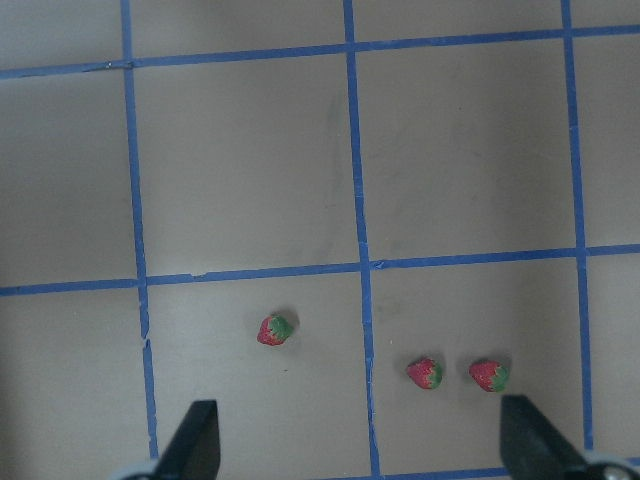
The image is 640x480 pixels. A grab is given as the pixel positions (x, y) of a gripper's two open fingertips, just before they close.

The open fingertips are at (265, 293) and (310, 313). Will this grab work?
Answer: No

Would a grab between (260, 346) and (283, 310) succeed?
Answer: Yes

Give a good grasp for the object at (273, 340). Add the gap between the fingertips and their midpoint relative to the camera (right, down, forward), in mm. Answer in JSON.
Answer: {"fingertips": [[253, 319], [299, 339]], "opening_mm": 54, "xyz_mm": [-48, 94, 499]}

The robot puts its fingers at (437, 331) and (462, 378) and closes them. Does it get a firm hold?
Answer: No

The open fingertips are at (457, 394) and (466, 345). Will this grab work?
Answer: No

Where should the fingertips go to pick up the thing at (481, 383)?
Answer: [[465, 354], [507, 388]]

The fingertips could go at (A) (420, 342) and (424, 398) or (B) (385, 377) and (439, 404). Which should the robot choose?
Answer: A

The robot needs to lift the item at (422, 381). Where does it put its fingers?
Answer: [[419, 348], [425, 392]]

